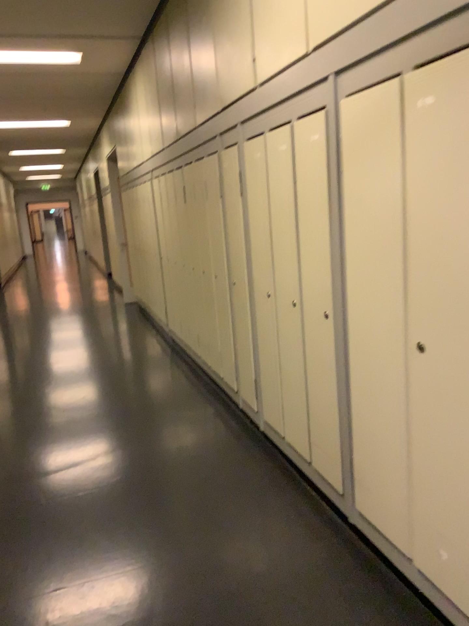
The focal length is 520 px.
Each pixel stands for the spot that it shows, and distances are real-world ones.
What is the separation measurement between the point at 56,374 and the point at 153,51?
304 centimetres

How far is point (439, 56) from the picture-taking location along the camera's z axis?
137 cm

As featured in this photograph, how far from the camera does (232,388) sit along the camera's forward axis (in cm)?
368

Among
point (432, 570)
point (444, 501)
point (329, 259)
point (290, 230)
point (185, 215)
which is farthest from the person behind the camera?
point (185, 215)

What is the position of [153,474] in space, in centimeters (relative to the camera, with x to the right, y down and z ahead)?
(-43, 92, 282)

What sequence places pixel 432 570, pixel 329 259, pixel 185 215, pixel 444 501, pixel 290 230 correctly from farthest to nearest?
pixel 185 215 > pixel 290 230 > pixel 329 259 > pixel 432 570 > pixel 444 501

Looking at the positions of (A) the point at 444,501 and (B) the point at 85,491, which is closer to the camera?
(A) the point at 444,501

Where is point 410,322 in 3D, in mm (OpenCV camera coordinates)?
(553, 52, 1621)

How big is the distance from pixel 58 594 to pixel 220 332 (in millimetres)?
2073

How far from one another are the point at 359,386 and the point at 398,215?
0.72m

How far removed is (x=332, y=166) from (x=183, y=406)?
2345 mm

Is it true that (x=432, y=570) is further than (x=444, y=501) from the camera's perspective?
Yes

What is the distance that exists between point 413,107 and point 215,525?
1880mm

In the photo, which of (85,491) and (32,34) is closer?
(85,491)

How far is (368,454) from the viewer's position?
6.56ft

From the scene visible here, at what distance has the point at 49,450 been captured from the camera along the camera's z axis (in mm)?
3193

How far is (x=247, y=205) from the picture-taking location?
2.91m

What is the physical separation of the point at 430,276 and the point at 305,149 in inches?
35.2

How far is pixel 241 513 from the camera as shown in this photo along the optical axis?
2424 millimetres

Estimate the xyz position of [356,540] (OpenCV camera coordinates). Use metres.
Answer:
(0.52, 0.98, 2.17)

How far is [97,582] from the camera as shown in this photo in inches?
80.2

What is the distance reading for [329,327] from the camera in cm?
214

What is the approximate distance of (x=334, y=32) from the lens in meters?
1.82
